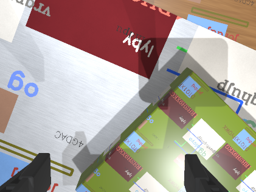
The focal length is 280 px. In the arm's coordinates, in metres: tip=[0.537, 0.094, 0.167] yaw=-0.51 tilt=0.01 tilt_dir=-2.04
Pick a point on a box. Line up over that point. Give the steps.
Box: at (219, 144)
Spot straight below the gripper: (123, 125)
Offset right in the image ≈ 0.078 m
Offset up in the image ≈ -0.006 m
Image right, in the arm's axes = (cos(yaw), sin(yaw)) = (cos(-0.51), sin(-0.51)) = (0.873, -0.488)
Image up, in the arm's axes = (-sin(yaw), cos(yaw)) = (0.488, 0.873)
Move = offset right × image right + offset up × image up = 0.078 × (0.873, -0.488) + (-0.006) × (0.488, 0.873) = (0.065, -0.043) m
New position = tip + move = (0.537, 0.094) + (0.065, -0.043) = (0.602, 0.051) m
Distance to move = √(0.065² + (-0.043)²) = 0.078 m
Lined up before the move (within 0.02 m)? 0.078 ≥ 0.02, so no
